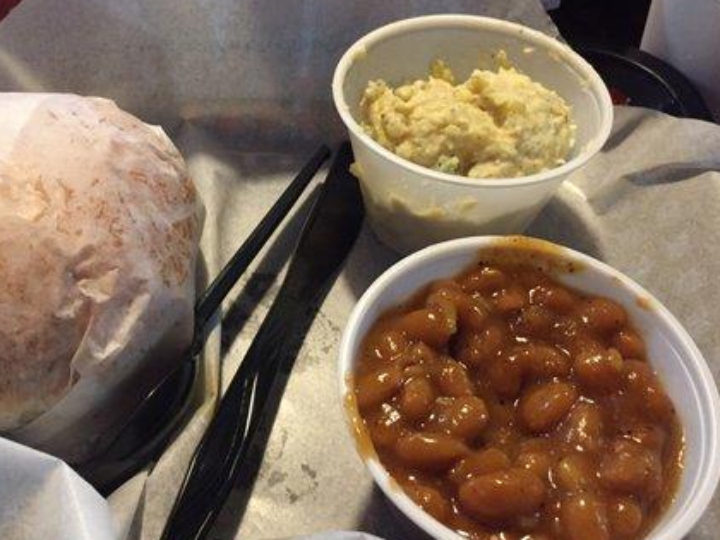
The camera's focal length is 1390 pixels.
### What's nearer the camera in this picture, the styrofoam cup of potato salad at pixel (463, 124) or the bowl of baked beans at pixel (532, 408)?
The bowl of baked beans

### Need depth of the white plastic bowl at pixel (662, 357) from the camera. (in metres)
0.339 metres

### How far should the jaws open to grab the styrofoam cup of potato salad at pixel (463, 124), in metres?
0.073 metres

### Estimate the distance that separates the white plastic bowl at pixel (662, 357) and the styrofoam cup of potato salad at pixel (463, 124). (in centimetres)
8.4 centimetres

